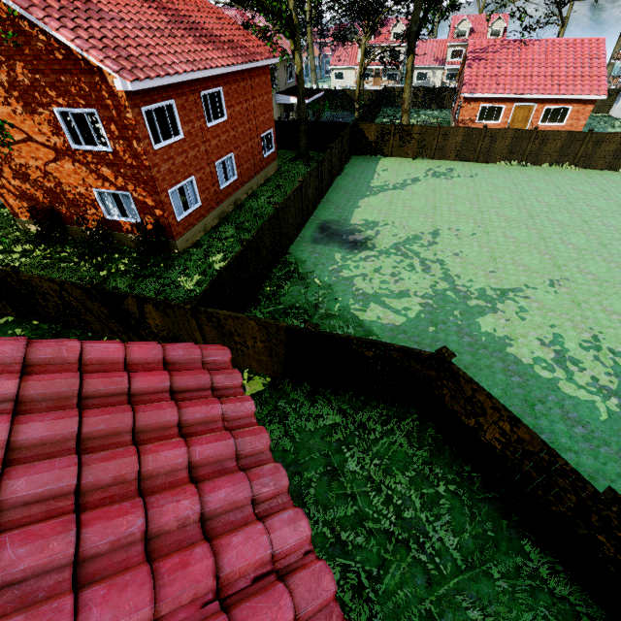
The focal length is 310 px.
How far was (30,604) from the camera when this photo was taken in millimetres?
2107

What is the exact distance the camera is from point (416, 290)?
12.4 metres

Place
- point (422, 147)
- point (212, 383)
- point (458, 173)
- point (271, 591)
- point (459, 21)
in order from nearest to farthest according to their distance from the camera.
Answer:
1. point (271, 591)
2. point (212, 383)
3. point (458, 173)
4. point (422, 147)
5. point (459, 21)

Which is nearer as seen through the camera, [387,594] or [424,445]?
[387,594]

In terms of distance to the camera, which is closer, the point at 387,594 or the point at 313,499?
the point at 387,594

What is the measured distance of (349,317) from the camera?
1131 centimetres

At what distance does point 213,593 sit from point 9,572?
4.77ft

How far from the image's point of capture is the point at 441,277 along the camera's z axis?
13016 mm

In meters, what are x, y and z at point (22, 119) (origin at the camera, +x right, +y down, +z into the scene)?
(-11.51, -7.63, 12.42)

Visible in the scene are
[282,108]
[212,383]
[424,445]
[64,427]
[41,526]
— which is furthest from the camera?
[282,108]

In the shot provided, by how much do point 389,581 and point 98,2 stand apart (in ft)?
66.5

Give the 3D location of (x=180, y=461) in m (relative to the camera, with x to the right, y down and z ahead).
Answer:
(-1.38, 1.61, 3.30)

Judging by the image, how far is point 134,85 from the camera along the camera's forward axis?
10.2m

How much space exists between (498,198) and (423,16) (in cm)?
1832

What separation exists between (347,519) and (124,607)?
5.37m

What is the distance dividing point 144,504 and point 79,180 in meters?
15.7

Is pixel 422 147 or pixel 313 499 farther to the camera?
pixel 422 147

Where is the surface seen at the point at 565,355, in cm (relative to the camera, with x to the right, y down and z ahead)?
(806, 143, 982)

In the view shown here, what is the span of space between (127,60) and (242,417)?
42.8ft

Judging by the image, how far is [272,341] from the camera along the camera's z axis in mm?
8219

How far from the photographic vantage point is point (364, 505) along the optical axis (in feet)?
22.3

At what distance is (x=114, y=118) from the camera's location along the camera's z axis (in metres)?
11.3

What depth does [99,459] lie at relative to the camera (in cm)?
297
